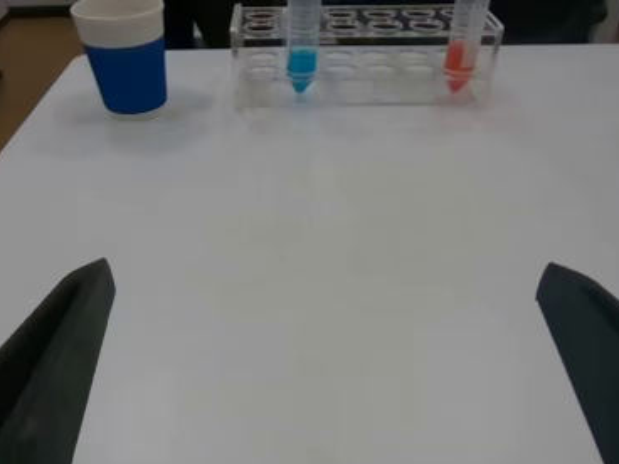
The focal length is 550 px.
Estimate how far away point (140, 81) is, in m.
0.471
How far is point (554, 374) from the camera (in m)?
0.285
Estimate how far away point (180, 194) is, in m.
0.410
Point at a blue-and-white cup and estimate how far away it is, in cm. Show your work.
Position in the image: (118, 24)
Edges: (88, 58), (164, 54)
Size in pixels = sqrt((164 - 88)**2 + (58 - 54)**2) = 76 px
Actual size ~ 6.3 cm
Depth = focal length * actual size / size in pixels = 550 * 6.3 / 76 = 45.6 cm
